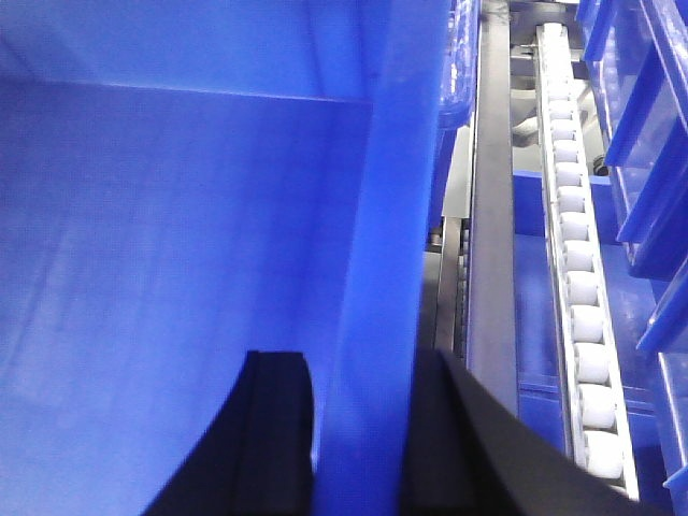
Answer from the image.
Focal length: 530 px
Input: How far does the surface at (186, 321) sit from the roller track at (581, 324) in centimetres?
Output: 31.9 cm
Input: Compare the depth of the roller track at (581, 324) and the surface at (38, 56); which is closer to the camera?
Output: the surface at (38, 56)
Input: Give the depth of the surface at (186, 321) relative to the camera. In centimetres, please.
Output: 27.7 cm
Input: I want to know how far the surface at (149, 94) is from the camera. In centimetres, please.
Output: 34.0 cm
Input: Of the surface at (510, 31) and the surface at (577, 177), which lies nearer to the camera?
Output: the surface at (577, 177)
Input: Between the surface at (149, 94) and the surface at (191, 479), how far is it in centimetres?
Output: 31.3 cm
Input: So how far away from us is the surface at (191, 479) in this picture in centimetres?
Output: 7.3 cm
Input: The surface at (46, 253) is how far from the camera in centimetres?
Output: 30.6 cm
